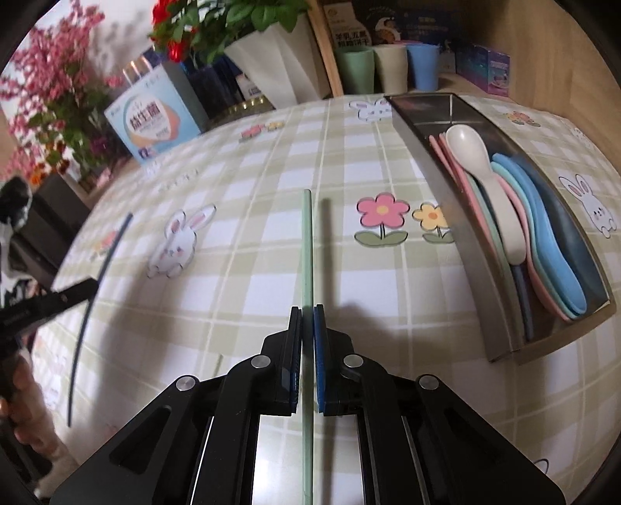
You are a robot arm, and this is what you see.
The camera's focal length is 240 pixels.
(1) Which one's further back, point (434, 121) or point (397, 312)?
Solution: Point (434, 121)
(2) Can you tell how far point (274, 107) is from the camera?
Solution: About 454 millimetres
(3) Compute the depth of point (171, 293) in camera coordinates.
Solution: About 190 millimetres
